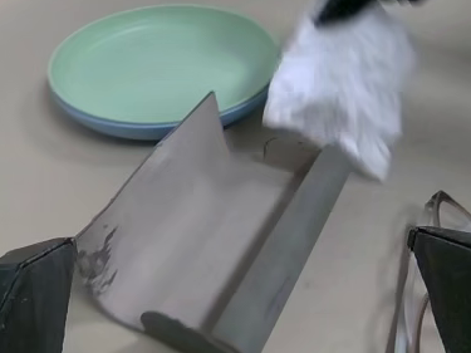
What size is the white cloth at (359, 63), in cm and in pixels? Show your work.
Real span ~ 10.2 cm
Edge pixels: (321, 146), (384, 9)
Span in the image = sqrt((384 - 321)**2 + (146 - 9)**2) = 151 px
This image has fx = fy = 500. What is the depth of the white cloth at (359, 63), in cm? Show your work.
Depth = focal length * real span / span in the image = 500 * 10.2 / 151 = 33.8 cm
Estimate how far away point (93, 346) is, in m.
0.256
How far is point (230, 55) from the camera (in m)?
0.447
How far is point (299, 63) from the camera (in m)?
0.326
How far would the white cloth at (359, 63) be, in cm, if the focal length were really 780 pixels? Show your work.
Depth = focal length * real span / span in the image = 780 * 10.2 / 151 = 52.7 cm
